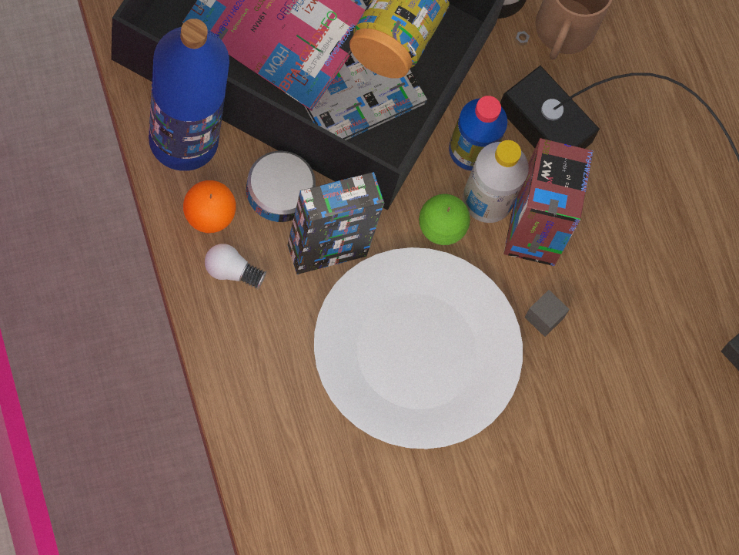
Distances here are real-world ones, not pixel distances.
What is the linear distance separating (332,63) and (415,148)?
0.17 meters

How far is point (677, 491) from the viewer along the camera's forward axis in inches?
109.42

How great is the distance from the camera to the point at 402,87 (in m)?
2.90

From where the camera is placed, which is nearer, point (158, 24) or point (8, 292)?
point (158, 24)

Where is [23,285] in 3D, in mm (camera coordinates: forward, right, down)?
(3404, -518, 12)

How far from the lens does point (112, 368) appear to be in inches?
132.94

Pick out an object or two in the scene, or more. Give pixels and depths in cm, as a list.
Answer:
- box [335, 223]: 267.7 cm
- block [546, 313]: 279.9 cm

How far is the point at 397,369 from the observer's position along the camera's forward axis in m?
2.79

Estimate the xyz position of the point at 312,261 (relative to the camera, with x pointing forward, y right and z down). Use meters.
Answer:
(2.786, -0.070, -0.019)

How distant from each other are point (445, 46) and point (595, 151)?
0.24m

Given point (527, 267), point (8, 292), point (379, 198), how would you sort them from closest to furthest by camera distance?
point (379, 198)
point (527, 267)
point (8, 292)

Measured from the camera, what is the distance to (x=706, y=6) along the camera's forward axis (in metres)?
3.01

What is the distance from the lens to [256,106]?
2.79 meters

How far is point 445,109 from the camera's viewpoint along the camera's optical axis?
289.6 centimetres

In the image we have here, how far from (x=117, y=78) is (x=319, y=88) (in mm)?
259

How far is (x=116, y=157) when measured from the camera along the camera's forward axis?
3490 millimetres

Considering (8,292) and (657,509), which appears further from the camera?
(8,292)

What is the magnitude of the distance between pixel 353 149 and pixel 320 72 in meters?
0.15
